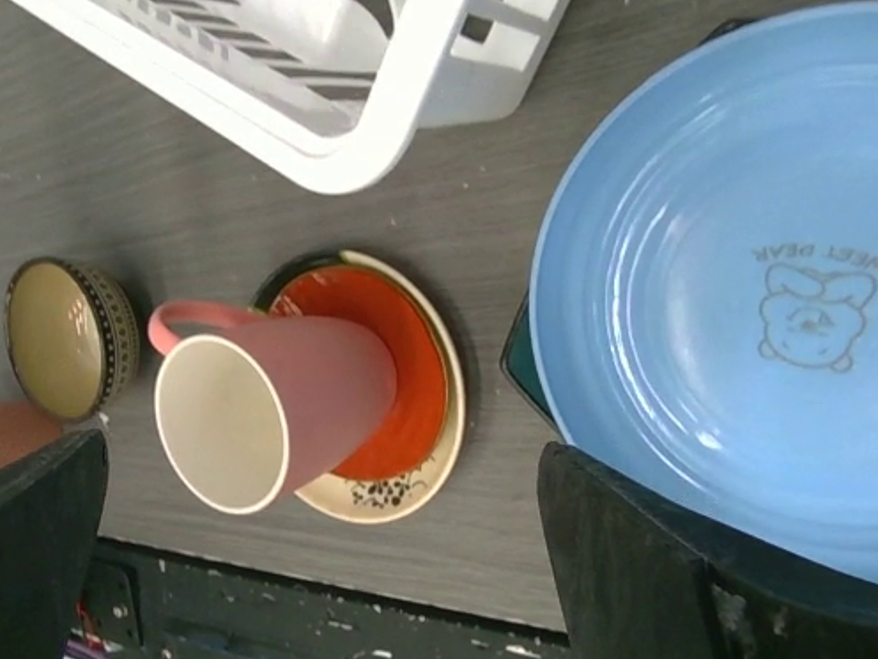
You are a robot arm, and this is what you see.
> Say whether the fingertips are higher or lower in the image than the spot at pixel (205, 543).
higher
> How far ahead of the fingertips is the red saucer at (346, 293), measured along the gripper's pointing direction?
20.1cm
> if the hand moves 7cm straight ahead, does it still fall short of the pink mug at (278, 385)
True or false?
true
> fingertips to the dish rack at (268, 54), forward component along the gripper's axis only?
21.0cm
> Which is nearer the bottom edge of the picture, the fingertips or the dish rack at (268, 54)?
the fingertips
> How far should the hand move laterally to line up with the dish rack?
left 2.3cm
